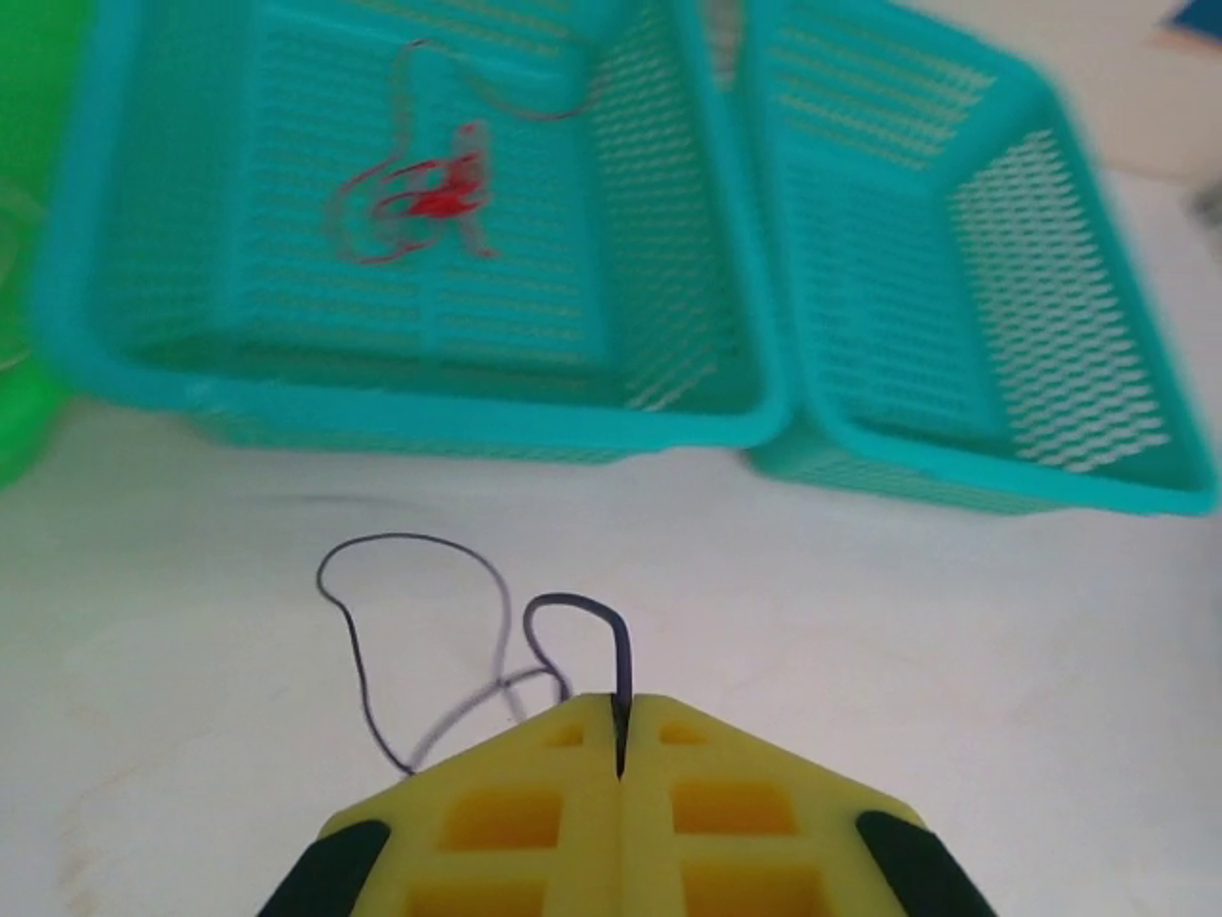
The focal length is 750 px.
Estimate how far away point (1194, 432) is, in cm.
39.9
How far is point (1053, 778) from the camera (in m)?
0.399
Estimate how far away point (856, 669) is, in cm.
38.5
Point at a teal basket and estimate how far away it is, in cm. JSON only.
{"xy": [197, 295], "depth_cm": 32.0}
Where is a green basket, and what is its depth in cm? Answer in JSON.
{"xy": [41, 39], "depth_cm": 35.9}
